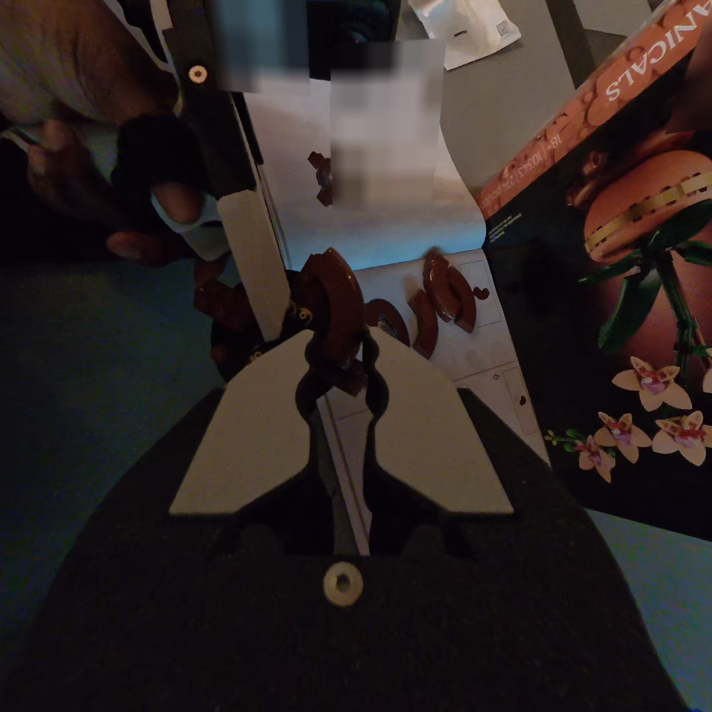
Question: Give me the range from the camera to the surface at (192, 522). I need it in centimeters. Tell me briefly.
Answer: The distance between the lens and the surface at (192, 522) is 6.1 centimeters.

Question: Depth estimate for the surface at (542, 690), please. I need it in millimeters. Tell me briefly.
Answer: Measured from the camera, the surface at (542, 690) is 40 millimeters away.

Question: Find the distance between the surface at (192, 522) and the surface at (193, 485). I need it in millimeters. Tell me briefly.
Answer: Straight-line distance, the surface at (192, 522) to the surface at (193, 485): 8 millimeters.

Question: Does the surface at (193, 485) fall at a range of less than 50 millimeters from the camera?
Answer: no

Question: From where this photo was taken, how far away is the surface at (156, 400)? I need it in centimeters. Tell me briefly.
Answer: The camera is separated from the surface at (156, 400) by 18.9 centimeters.

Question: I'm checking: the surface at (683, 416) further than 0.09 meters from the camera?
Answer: yes

